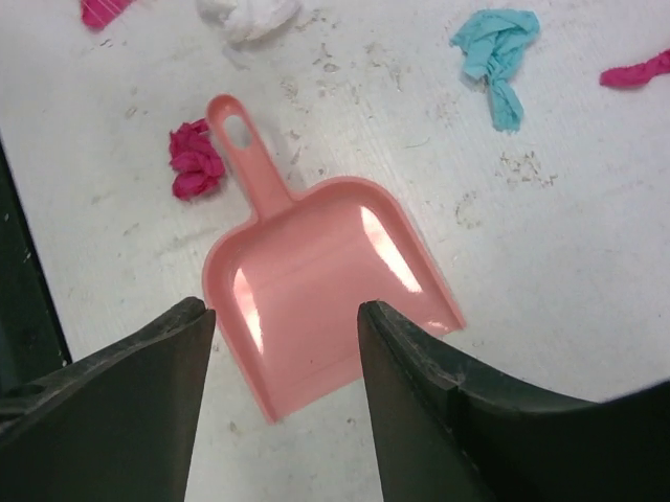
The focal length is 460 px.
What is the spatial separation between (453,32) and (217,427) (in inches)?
12.71

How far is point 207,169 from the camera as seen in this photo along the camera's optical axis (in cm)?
30.7

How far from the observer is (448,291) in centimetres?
30.9

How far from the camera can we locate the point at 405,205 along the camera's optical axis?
12.55 inches

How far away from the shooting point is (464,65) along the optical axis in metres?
0.315

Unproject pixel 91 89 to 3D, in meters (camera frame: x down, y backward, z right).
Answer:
(-0.126, -0.336, -0.189)

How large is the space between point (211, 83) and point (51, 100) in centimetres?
13.1

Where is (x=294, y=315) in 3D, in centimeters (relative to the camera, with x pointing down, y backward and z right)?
(4.5, -31.4, -2.8)

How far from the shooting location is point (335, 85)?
0.327 meters

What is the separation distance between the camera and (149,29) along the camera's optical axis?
0.338 meters

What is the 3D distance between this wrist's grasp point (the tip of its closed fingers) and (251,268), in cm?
17.5

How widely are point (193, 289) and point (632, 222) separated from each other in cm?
29.8

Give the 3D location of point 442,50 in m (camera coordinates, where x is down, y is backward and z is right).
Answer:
(-0.141, -0.326, 0.075)

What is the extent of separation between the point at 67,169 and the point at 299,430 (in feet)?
0.855

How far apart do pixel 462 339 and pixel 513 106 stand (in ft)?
0.517

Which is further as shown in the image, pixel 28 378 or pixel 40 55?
pixel 40 55

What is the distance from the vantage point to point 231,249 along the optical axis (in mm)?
305

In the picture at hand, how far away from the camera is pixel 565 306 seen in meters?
0.308

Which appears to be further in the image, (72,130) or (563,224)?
(72,130)

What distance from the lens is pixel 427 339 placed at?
10.4 centimetres

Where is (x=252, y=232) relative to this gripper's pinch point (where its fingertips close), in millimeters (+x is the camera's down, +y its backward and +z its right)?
(-30, -155, -39)

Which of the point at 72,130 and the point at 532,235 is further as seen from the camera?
the point at 72,130

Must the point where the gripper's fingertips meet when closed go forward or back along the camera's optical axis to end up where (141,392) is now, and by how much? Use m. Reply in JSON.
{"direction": "back", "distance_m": 0.070}

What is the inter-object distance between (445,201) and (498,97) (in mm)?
76

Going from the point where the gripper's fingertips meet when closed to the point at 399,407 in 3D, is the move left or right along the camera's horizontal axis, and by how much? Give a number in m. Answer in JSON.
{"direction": "right", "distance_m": 0.030}
